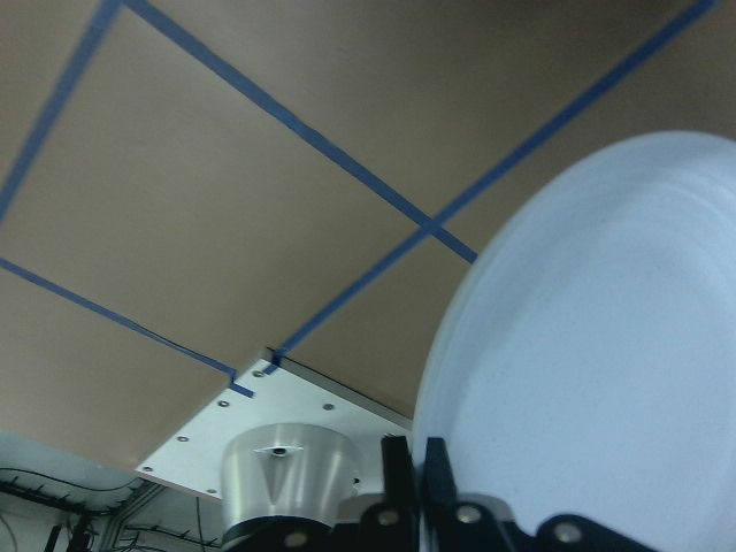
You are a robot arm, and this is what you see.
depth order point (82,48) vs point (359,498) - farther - point (82,48)
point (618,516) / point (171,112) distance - 31.7 cm
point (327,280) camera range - 42.0 cm
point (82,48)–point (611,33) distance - 29.8 cm
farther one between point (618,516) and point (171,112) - point (171,112)
